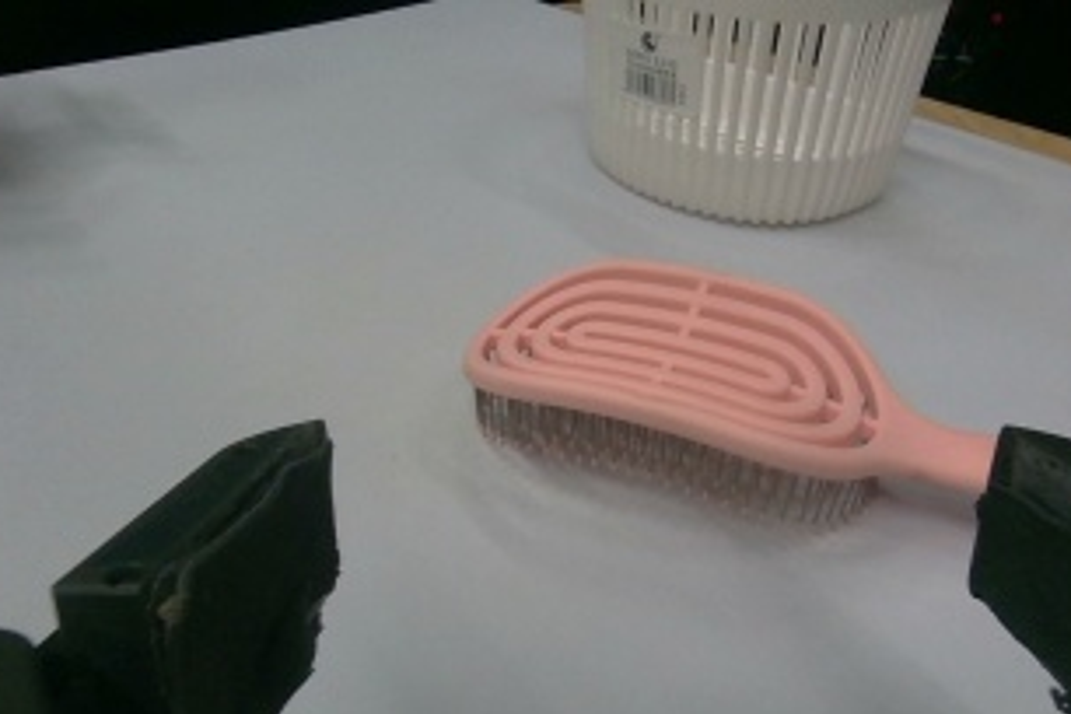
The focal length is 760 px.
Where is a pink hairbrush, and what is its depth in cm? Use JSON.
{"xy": [677, 376], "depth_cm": 19.5}
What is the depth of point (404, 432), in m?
0.23
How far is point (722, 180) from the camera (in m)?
0.32
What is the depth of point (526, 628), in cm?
17.9
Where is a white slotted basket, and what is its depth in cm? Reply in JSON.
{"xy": [750, 92], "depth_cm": 29.2}
